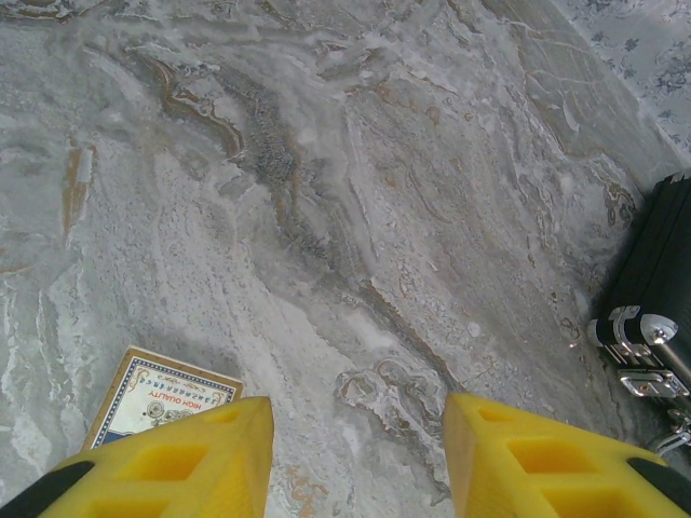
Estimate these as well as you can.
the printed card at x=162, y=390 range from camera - 204 mm
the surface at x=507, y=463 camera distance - 62 mm
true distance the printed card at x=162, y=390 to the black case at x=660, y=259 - 359 mm
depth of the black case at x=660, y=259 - 326 mm
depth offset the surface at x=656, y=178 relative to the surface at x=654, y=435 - 81 mm
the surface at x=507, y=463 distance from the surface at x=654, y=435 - 381 mm
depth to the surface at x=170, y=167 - 248 mm
